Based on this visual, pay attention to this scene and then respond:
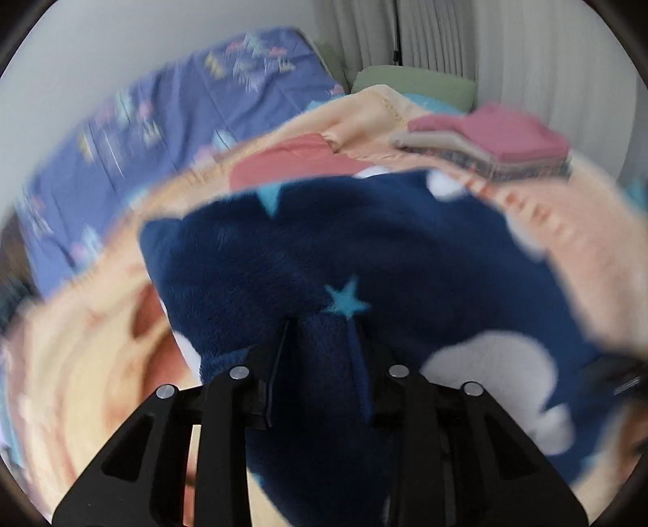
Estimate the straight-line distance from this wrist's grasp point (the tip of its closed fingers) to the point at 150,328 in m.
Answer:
0.23

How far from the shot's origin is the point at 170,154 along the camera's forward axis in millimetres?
690

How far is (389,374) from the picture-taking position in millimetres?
71

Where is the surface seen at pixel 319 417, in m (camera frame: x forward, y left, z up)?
(0.080, 0.000, -0.056)

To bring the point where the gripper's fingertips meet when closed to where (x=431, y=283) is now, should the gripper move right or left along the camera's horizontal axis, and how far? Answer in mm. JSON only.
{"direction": "right", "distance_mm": 55}

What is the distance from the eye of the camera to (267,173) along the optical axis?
411 mm

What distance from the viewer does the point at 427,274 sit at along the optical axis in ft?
0.38

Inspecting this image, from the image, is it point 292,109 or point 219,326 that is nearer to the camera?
point 219,326

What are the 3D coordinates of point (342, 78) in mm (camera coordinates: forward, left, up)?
(945, -105, 888)

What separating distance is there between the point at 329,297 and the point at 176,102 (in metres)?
0.96

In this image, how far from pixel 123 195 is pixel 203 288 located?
0.85 meters

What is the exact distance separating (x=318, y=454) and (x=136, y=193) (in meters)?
0.72

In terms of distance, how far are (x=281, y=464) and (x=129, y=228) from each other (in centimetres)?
58.4

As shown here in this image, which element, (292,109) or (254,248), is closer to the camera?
(254,248)

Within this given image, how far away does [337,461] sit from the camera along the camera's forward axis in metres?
0.07

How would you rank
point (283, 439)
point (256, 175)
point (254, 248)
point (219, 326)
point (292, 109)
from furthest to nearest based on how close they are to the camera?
point (292, 109)
point (256, 175)
point (254, 248)
point (219, 326)
point (283, 439)

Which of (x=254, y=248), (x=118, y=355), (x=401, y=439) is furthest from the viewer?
(x=118, y=355)

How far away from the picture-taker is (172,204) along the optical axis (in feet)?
1.41

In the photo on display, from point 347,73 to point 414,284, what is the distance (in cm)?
135.4

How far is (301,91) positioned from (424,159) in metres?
0.73

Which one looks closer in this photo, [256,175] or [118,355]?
[118,355]

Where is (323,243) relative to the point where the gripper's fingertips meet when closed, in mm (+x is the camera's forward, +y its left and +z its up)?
(1, -2, 46)

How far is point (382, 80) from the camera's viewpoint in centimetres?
81.3

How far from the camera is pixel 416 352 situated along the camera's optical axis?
3.85 inches

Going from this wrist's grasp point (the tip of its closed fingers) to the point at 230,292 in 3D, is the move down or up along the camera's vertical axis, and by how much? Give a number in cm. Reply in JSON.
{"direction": "up", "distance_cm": 2.2}

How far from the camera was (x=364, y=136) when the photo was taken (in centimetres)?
49.9

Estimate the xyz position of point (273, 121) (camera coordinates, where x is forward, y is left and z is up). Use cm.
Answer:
(79.4, 17.1, 52.3)
